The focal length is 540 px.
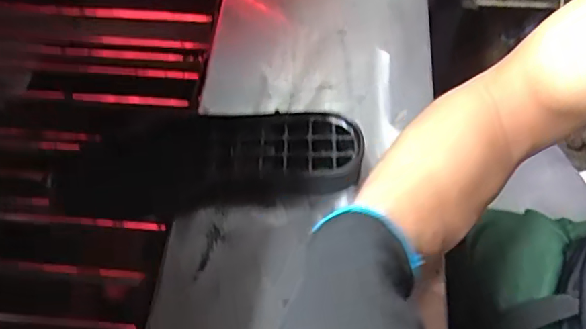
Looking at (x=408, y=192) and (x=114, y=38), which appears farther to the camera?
(x=114, y=38)

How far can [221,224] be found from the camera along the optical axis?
463 millimetres

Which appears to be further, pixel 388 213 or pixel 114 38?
pixel 114 38

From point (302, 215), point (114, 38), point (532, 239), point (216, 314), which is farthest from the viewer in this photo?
point (114, 38)

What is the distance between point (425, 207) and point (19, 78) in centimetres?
86.1

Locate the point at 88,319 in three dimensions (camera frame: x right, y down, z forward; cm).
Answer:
(-23.9, 18.1, 62.5)

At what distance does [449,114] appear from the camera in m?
0.374

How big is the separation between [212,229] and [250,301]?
0.072 m

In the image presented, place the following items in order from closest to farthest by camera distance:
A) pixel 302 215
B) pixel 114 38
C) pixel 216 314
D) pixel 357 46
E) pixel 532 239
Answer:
pixel 216 314, pixel 302 215, pixel 532 239, pixel 357 46, pixel 114 38

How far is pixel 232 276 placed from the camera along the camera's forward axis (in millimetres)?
422

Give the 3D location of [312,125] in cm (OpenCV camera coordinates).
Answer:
(1.8, -3.6, 48.5)

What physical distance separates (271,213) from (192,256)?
0.076m

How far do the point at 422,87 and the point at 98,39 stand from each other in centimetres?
55.6

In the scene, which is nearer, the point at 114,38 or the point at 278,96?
the point at 278,96

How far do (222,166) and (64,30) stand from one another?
1.692ft

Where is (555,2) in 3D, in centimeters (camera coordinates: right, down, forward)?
(46.5, -28.8, 94.9)

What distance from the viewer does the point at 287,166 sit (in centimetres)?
46.5

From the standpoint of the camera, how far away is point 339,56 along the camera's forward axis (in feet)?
1.861

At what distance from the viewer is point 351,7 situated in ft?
2.060

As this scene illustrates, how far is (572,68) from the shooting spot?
32.5cm

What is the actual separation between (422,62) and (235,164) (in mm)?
225

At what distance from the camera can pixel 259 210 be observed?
46.4 cm

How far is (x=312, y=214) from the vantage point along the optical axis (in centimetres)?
46.3
